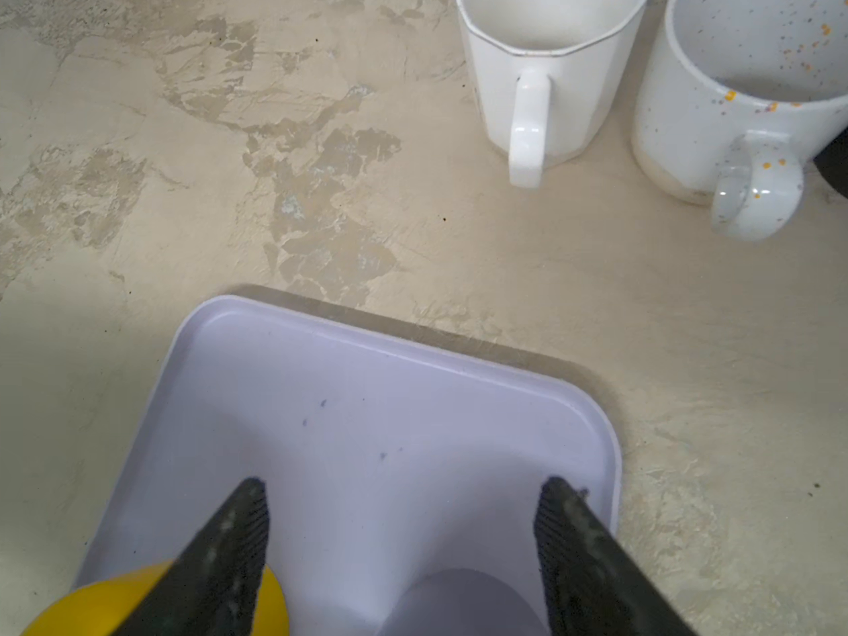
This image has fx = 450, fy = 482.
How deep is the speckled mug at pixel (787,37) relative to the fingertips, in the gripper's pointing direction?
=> About 0.190 m
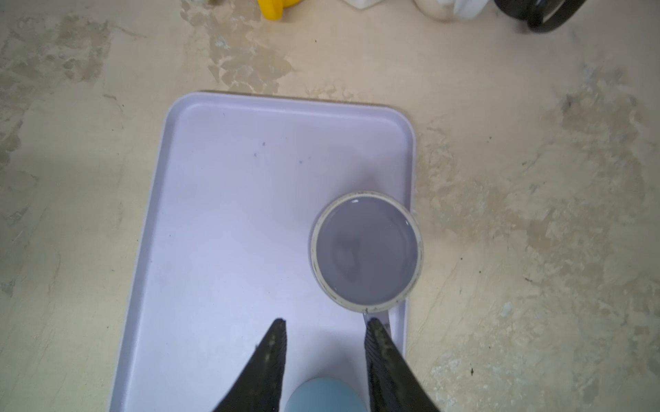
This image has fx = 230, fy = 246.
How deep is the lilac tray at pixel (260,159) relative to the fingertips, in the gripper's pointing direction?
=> About 0.185 m
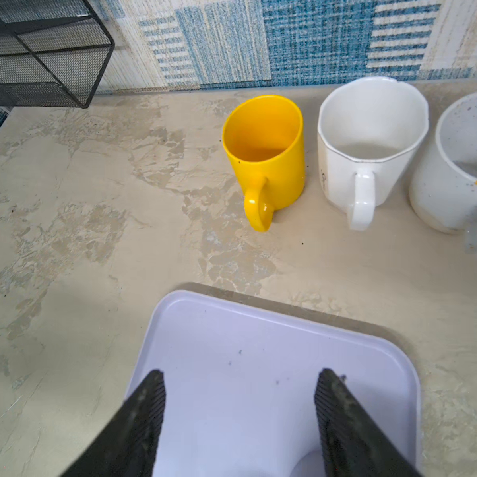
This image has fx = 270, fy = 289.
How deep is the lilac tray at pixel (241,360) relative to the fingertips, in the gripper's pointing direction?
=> About 0.132 m
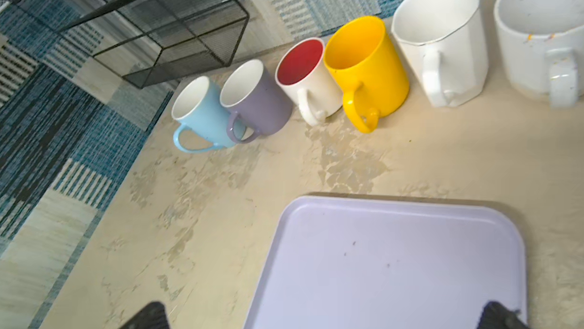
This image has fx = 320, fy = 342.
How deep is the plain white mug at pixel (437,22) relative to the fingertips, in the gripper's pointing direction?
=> About 0.307 m
